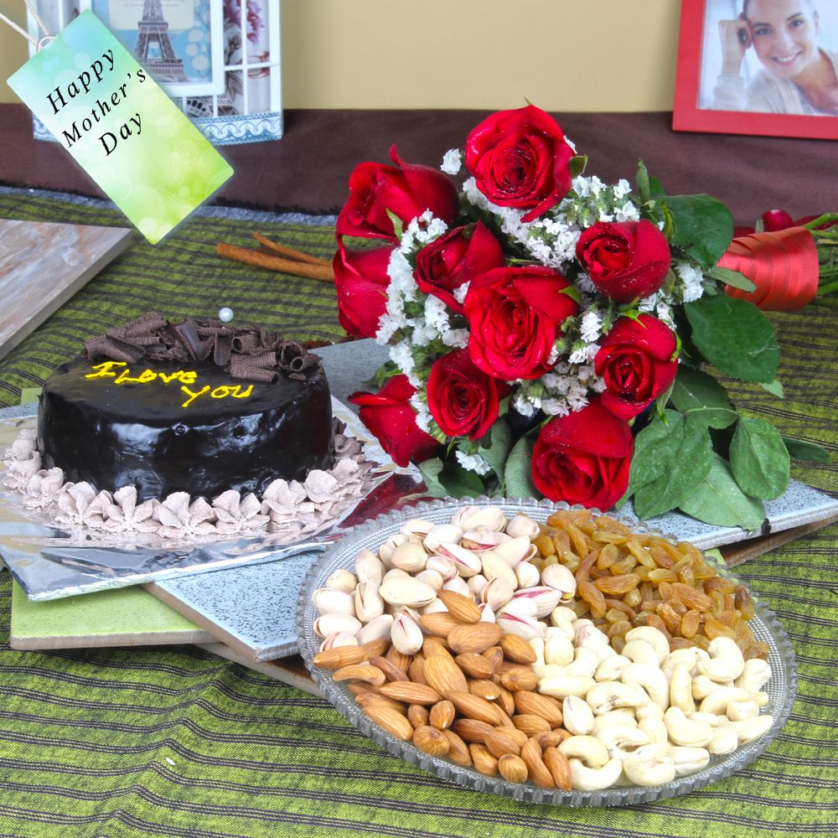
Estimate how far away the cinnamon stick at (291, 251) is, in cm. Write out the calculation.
Edges: (253, 237), (328, 265)
Actual size ≈ 10.3 cm
Apparent size = √((328 − 253)² + (265 − 237)²) = 80 px
Focal length ≈ 1170 px
Distance from the camera = focal length × actual size / apparent size = 1170 × 10.3 / 80 = 150.6 cm
